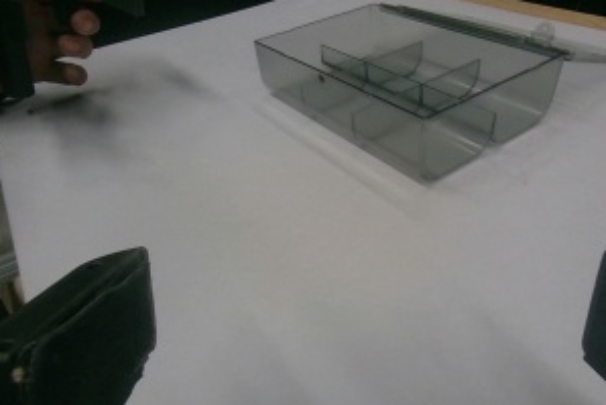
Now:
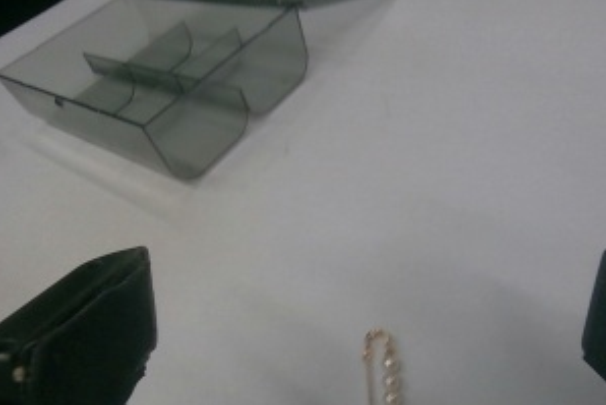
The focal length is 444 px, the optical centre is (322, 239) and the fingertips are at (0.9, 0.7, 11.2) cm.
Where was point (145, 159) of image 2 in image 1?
[382, 149]
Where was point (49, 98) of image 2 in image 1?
[312, 72]
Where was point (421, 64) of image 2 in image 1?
out of view
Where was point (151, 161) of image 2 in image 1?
[391, 153]
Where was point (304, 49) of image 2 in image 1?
[550, 96]
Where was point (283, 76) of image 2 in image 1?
[521, 115]
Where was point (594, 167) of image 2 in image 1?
out of view
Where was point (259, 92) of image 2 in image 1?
[502, 122]
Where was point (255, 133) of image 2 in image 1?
[489, 157]
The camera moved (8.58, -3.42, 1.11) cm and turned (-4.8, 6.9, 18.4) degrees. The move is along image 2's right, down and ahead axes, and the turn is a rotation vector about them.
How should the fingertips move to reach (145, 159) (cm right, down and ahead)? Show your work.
Same point in image 1: (382, 149)
Lens distortion: small
Without the rotation = (382, 149) rotated by (4.8, -6.9, -18.4) degrees = (292, 105)
Parallax in x = 292 - 145 = 147 px
Pixels from centre = 292 - 322 = -30 px
Depth = (focal length × move right - pixels from centre × move ahead) / parallax = (444 × 8.58 - (-30) × 1.11) / 147 = (3809.52 - (-33.3)) / 147 = 3842.82 / 147 = 26.1 cm
Right of the camera = (x - centre x) × depth / focal length = (145 - 322) × 26.1 / 444 = -10.4 cm
Down from the camera = (y - centre y) × depth / focal length = (159 - 239) × 26.1 / 444 = -4.7 cm
Offset = (right, down, depth) - fingertips = (-10.4, -4.7, 26.1) - (0.9, 0.7, 11.2) = (-11.3, -5.4, 14.9) cm
If I closed now, would that point be between the fingertips? no
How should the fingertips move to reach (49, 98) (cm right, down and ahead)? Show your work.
Same point in image 1: (312, 72)
Lens distortion: small
Without the rotation = (312, 72) rotated by (4.8, -6.9, -18.4) degrees = (196, 47)
Parallax in x = 196 - 49 = 147 px
Pixels from centre = 196 - 322 = -126 px
Depth = (focal length × move right - pixels from centre × move ahead) / parallax = (444 × 8.58 - (-126) × 1.11) / 147 = (3809.52 - (-139.86)) / 147 = 3949.38 / 147 = 26.9 cm
Right of the camera ≈ -16.7 cm
Down from the camera ≈ -8.6 cm
Offset = (right, down, depth) - fingertips = (-16.7, -8.6, 26.9) - (0.9, 0.7, 11.2) = (-17.6, -9.3, 15.7) cm
If I closed now, would that point be between the fingertips? no
